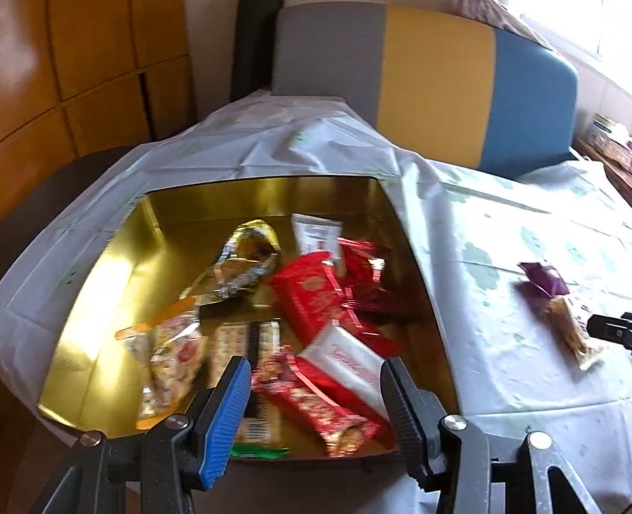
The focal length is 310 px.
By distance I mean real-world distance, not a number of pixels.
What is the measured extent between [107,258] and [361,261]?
0.767 ft

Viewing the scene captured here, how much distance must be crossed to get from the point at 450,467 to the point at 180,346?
0.601 ft

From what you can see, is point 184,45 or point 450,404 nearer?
point 450,404

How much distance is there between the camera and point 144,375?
17.1 cm

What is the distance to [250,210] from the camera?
339mm

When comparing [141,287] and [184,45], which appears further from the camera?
[184,45]

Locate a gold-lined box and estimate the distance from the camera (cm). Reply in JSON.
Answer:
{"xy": [99, 292], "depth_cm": 22.5}

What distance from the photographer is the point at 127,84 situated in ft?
2.646

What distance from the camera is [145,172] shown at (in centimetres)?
46.1

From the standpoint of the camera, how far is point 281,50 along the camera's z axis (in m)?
0.872

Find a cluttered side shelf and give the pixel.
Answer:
(620, 148)

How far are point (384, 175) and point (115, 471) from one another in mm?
435

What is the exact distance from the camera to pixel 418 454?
0.065m

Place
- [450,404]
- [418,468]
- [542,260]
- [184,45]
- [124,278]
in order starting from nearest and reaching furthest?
[418,468] < [450,404] < [124,278] < [542,260] < [184,45]

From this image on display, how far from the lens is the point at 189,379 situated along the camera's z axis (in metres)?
0.174

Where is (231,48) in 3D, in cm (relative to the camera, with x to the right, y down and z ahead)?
(-37.0, -93.9, 110.0)

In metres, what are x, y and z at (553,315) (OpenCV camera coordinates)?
(0.244, 0.055, 0.240)

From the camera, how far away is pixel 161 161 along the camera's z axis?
48.7 centimetres

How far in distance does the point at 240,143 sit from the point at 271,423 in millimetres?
463
